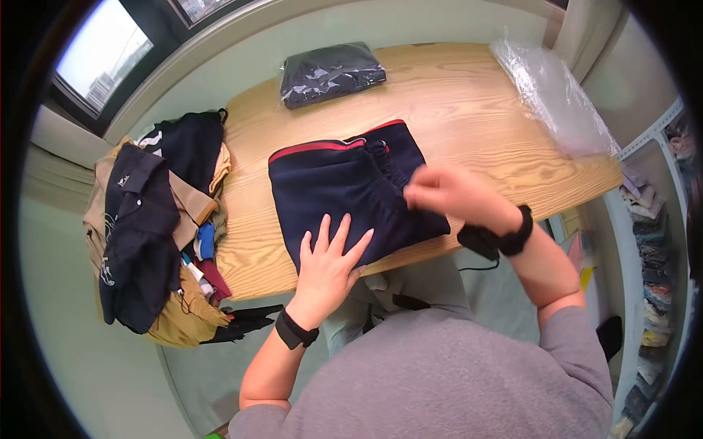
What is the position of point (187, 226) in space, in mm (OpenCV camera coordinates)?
(-377, -4, 373)

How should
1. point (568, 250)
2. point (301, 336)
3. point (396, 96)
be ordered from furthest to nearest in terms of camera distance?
1. point (568, 250)
2. point (396, 96)
3. point (301, 336)

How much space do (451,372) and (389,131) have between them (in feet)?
1.24

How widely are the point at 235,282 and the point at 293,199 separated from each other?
0.679 feet

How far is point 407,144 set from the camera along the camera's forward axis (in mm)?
377

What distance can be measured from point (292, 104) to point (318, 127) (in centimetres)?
8.9

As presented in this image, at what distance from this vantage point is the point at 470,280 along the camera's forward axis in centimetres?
100.8

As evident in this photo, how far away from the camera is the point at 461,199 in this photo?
0.22 metres

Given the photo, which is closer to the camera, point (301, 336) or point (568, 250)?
point (301, 336)

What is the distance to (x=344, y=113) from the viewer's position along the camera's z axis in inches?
17.45

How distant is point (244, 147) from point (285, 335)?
42.9 cm

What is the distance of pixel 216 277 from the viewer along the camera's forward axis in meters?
0.38

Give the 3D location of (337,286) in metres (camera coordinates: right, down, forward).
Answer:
(-0.036, 0.081, 0.307)

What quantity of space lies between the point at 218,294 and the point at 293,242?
0.727 feet

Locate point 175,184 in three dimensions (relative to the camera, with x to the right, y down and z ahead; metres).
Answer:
(-0.416, -0.096, 0.362)

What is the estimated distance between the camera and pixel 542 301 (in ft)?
0.76

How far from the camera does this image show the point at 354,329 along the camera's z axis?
0.51 meters

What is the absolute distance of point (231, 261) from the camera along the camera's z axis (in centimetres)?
39.4

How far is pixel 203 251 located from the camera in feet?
1.26

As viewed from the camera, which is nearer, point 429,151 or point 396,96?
point 429,151

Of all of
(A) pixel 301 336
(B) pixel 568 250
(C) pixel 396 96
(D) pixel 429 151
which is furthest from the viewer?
(B) pixel 568 250

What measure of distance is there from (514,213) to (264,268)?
0.40m
